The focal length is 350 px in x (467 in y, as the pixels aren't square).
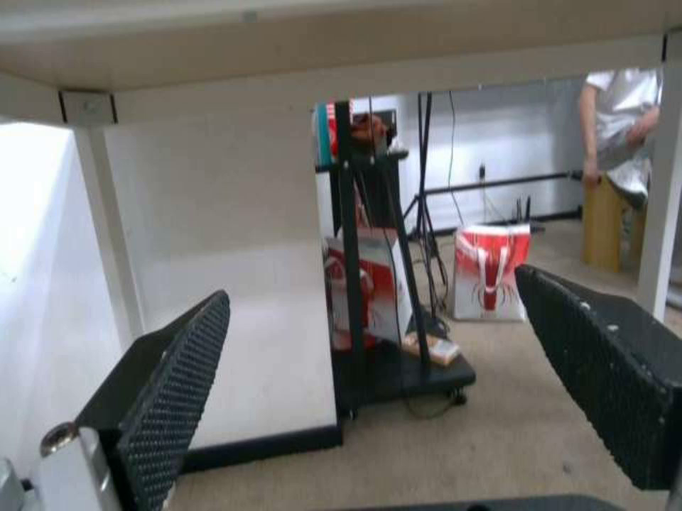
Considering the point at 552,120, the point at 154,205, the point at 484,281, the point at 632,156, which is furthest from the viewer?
the point at 552,120

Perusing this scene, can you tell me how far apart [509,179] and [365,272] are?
2506 mm

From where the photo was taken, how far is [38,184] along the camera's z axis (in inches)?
30.33

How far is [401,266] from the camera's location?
108.6 centimetres

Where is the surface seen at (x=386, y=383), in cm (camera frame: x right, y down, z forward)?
(13.2, 27.2, 104.9)

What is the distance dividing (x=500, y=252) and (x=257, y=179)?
3.533 feet

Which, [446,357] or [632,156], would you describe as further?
[632,156]

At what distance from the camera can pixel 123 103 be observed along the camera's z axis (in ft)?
2.108

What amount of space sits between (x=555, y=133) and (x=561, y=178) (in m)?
0.328

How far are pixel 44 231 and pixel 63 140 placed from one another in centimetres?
16.6

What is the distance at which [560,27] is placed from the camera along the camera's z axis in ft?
1.918

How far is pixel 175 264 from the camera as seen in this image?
83.3 centimetres

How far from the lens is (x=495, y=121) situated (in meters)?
2.990

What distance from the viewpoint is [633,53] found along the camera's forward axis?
2.376 ft

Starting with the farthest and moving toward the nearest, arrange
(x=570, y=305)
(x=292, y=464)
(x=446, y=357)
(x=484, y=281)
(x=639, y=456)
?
(x=484, y=281), (x=446, y=357), (x=292, y=464), (x=570, y=305), (x=639, y=456)

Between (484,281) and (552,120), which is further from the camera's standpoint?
(552,120)

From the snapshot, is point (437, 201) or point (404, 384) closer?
point (404, 384)

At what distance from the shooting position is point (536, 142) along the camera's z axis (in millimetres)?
3058

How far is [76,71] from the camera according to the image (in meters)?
0.492

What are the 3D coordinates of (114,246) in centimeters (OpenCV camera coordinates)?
(-46.9, -2.7, 70.6)

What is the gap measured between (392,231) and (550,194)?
8.731ft

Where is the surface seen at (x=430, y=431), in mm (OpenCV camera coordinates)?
(248, 355, 975)

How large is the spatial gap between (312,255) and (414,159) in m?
2.201
